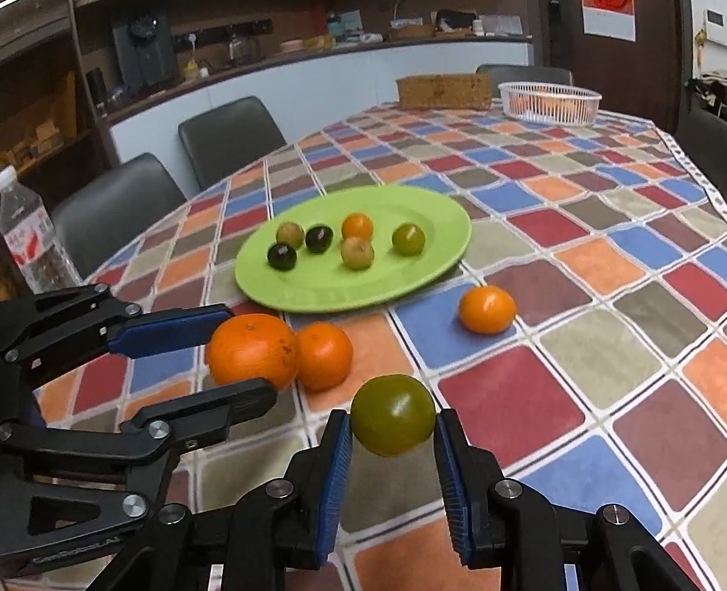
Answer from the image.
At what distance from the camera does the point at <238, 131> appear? Around 113.3 centimeters.
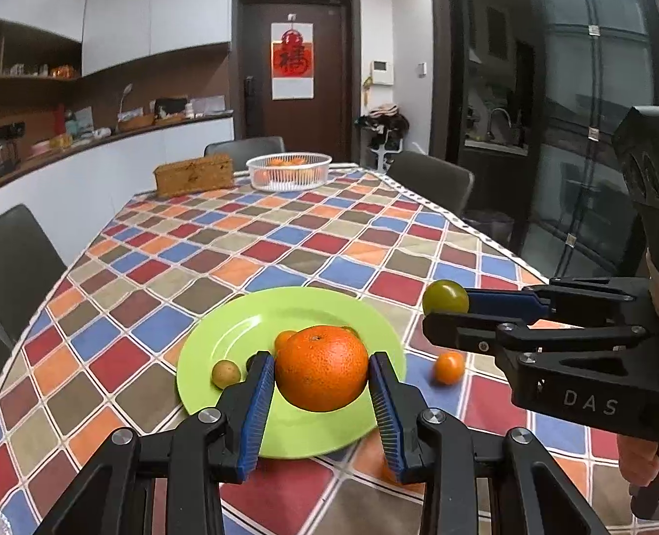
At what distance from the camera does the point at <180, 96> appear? Around 167.9 centimeters.
